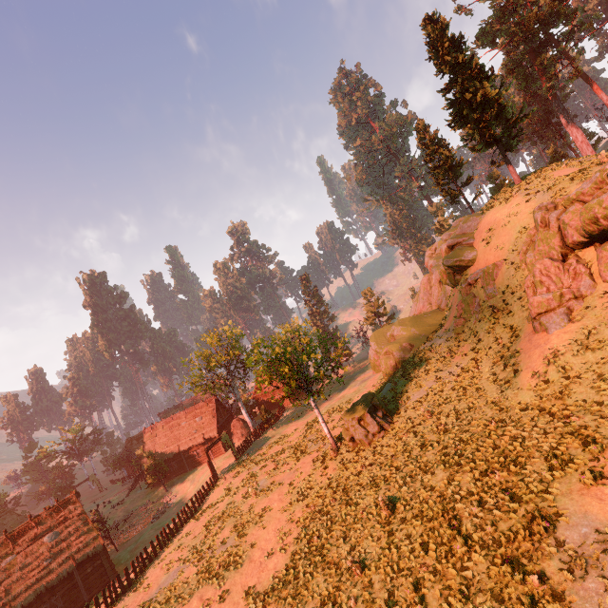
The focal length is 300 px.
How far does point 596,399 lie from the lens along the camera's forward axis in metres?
11.7

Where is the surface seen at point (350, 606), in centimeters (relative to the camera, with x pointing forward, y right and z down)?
(1145, 174, 1140)

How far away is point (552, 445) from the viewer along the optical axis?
1138 cm

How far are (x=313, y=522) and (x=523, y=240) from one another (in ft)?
72.4

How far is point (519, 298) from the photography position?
62.8 feet

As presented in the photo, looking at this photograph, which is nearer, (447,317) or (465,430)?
(465,430)

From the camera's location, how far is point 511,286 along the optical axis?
2008cm

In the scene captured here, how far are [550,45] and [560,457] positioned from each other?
178 feet

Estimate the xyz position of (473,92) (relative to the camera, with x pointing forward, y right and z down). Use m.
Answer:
(24.78, 13.82, -17.23)

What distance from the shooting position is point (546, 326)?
15.4 metres

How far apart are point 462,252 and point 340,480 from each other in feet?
65.7

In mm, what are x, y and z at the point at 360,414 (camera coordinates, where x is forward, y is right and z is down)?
(21188, 3940, 7714)

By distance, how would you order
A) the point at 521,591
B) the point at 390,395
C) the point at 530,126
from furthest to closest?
the point at 530,126
the point at 390,395
the point at 521,591

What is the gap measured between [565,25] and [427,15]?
91.6ft

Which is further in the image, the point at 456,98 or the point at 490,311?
the point at 456,98

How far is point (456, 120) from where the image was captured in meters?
27.3

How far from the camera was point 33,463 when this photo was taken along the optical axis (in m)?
63.8

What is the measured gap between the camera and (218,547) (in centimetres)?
2039

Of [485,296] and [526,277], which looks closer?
[526,277]

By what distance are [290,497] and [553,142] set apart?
68159 millimetres

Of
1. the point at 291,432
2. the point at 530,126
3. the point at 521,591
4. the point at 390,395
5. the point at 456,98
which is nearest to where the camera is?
the point at 521,591

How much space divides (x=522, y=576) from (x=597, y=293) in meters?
13.0

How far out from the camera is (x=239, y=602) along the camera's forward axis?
50.5 ft
